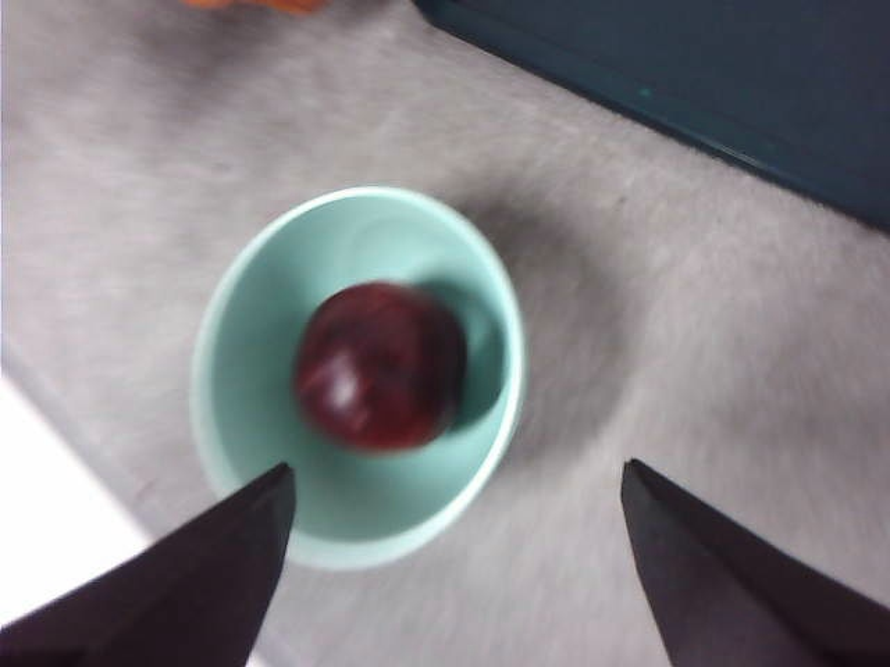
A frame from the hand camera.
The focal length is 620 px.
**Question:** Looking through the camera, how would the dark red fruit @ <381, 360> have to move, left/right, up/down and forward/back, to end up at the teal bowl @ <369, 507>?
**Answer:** Left by 0.2 in, down by 2.0 in, forward by 0.6 in.

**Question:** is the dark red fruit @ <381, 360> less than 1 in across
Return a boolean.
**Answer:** False

